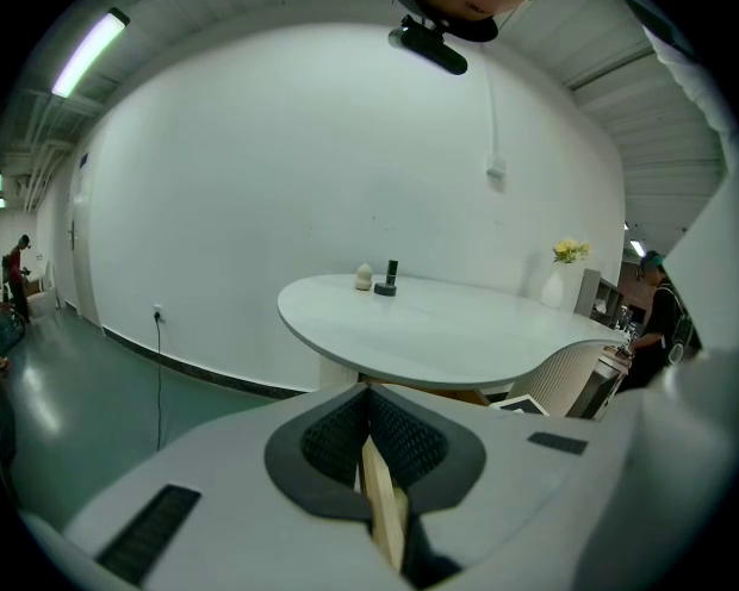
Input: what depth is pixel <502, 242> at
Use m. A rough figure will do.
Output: About 0.73 meters
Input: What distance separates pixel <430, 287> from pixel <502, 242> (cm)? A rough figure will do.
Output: About 51 centimeters
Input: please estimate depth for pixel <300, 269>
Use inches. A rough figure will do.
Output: About 28 inches
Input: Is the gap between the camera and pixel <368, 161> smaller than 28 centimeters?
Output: Nope
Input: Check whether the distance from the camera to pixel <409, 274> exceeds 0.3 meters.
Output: Yep
